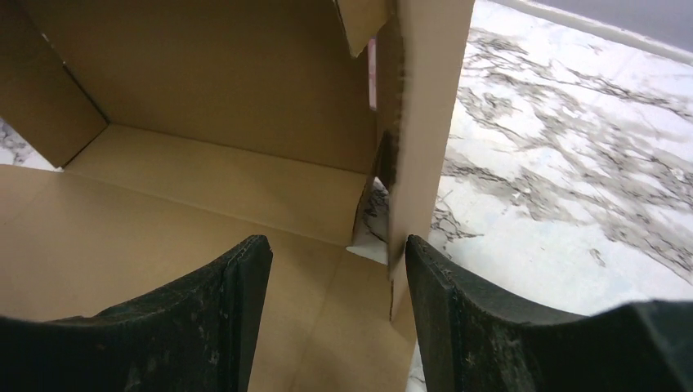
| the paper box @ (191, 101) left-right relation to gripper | left |
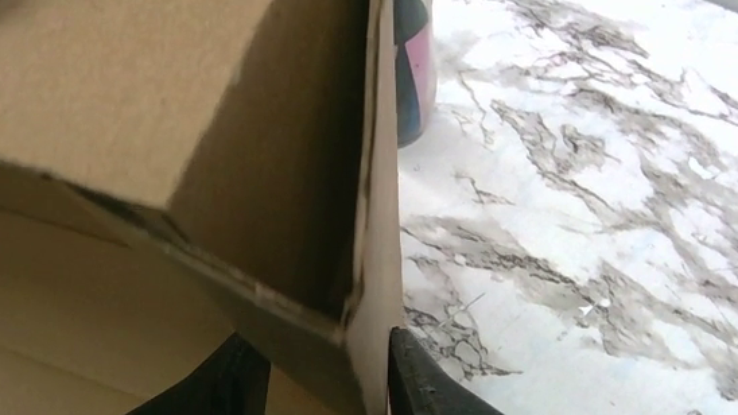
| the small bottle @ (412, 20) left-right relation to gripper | right |
